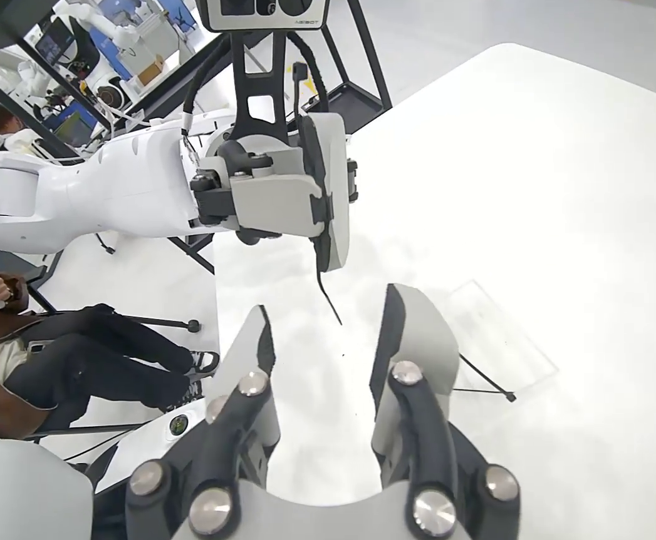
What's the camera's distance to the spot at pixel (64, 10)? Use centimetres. 155.5 cm
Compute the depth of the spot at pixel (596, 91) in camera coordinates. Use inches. 13.6 in
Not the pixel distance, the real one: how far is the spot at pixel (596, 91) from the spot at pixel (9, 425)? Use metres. 1.334 m
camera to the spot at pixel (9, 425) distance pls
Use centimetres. 69.8 cm
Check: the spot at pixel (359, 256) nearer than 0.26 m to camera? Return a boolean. false
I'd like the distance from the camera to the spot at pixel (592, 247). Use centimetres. 25.2 cm
